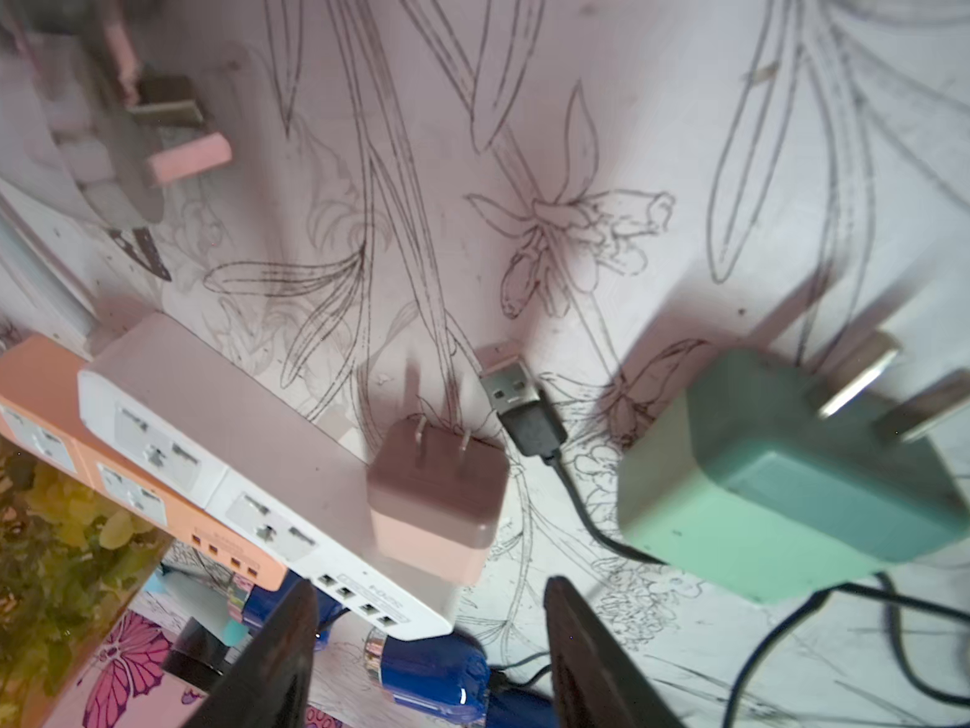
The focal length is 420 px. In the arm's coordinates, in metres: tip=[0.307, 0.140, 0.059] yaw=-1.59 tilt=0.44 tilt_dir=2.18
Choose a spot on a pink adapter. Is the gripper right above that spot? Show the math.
Pink adapter: pixel (432, 503)
Spot straight below the gripper: (492, 425)
Offset right in the image ≈ -0.010 m
Offset up in the image ≈ -0.008 m
Image right, in the arm's axes = (cos(yaw), sin(yaw)) = (cos(-1.59), sin(-1.59)) = (-0.019, -1.000)
Image up, in the arm's axes = (-sin(yaw), cos(yaw)) = (1.000, -0.019)
Move = offset right × image right + offset up × image up = -0.010 × (-0.019, -1.000) + (-0.008) × (1.000, -0.019) = (-0.008, 0.010) m
Goal = tip + move = (0.307, 0.140) + (-0.008, 0.010) = (0.299, 0.150) m
Length of the move = √((-0.008)² + 0.010²) = 0.013 m
Lined up (within 0.02 m)? 0.013 < 0.02, so yes
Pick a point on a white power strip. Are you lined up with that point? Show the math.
White power strip: pixel (231, 464)
Spot straight below the gripper: (492, 425)
Offset right in the image ≈ -0.081 m
Offset up in the image ≈ -0.018 m
Image right, in the arm's axes = (cos(yaw), sin(yaw)) = (cos(-1.59), sin(-1.59)) = (-0.019, -1.000)
Image up, in the arm's axes = (-sin(yaw), cos(yaw)) = (1.000, -0.019)
Move = offset right × image right + offset up × image up = -0.081 × (-0.019, -1.000) + (-0.018) × (1.000, -0.019) = (-0.016, 0.081) m
Goal = tip + move = (0.307, 0.140) + (-0.016, 0.081) = (0.291, 0.221) m
Length of the move = √((-0.016)² + 0.081²) = 0.083 m
Lined up (within 0.02 m)? 0.083 ≥ 0.02, so no
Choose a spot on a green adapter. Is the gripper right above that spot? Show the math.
Green adapter: pixel (780, 478)
Spot straight below the gripper: (492, 425)
Offset right in the image ≈ 0.056 m
Offset up in the image ≈ 0.037 m, ignoring height (the point only appears below the landing spot because of the viewpoint)
Image right, in the arm's axes = (cos(yaw), sin(yaw)) = (cos(-1.59), sin(-1.59)) = (-0.019, -1.000)
Image up, in the arm's axes = (-sin(yaw), cos(yaw)) = (1.000, -0.019)
Move = offset right × image right + offset up × image up = 0.056 × (-0.019, -1.000) + 0.037 × (1.000, -0.019) = (0.036, -0.057) m
Goal = tip + move = (0.307, 0.140) + (0.036, -0.057) = (0.343, 0.083) m
Length of the move = √(0.036² + (-0.057)²) = 0.067 m
Lined up (within 0.02 m)? 0.067 ≥ 0.02, so no
